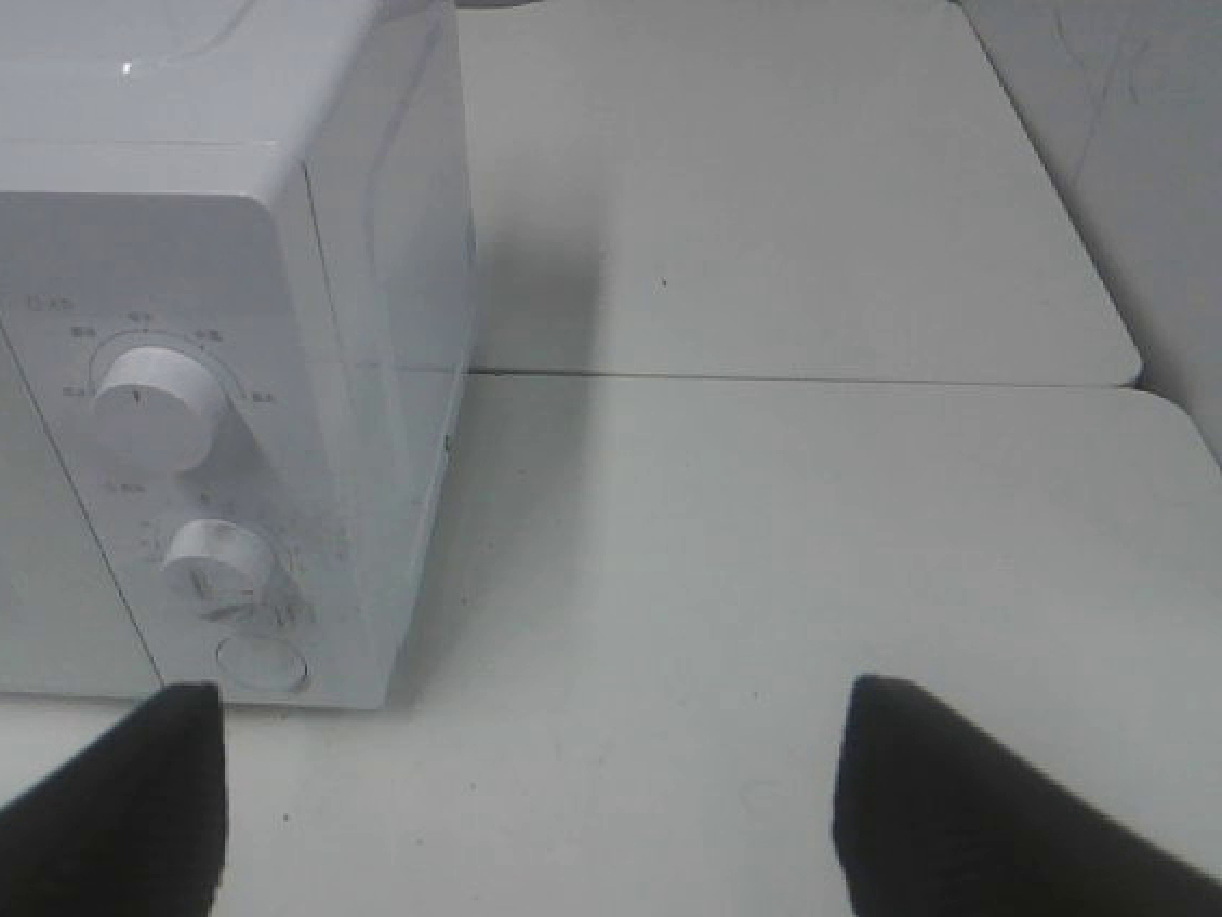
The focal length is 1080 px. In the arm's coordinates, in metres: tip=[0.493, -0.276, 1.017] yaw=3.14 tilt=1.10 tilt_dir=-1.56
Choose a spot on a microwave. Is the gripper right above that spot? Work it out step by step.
Microwave: at (156, 238)
Going straight down, the gripper lands: below the picture
Gap right in the picture ≈ -0.101 m
Gap up in the picture ≈ 0.195 m
Picture right, in the arm's axes = (cos(yaw), sin(yaw)) = (cos(3.14), sin(3.14)) = (-1.000, 0.002)
Picture up, in the arm's axes = (-sin(yaw), cos(yaw)) = (-0.002, -1.000)
Move = gap right × picture right + gap up × picture up = -0.101 × (-1.000, 0.002) + 0.195 × (-0.002, -1.000) = (0.101, -0.195) m
Goal = tip + move = (0.493, -0.276) + (0.101, -0.195) = (0.594, -0.471) m
Length of the move = √(0.101² + (-0.195)²) = 0.220 m
Lined up (within 0.02 m)? 0.220 ≥ 0.02, so no
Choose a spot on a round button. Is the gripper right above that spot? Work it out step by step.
Round button: at (163, 405)
Going straight down, the gripper lands: below the picture
Gap right in the picture ≈ -0.107 m
Gap up in the picture ≈ 0.176 m
Picture right, in the arm's axes = (cos(yaw), sin(yaw)) = (cos(3.14), sin(3.14)) = (-1.000, 0.002)
Picture up, in the arm's axes = (-sin(yaw), cos(yaw)) = (-0.002, -1.000)
Move = gap right × picture right + gap up × picture up = -0.107 × (-1.000, 0.002) + 0.176 × (-0.002, -1.000) = (0.107, -0.176) m
Goal = tip + move = (0.493, -0.276) + (0.107, -0.176) = (0.600, -0.452) m
Length of the move = √(0.107² + (-0.176)²) = 0.206 m
Lined up (within 0.02 m)? 0.206 ≥ 0.02, so no
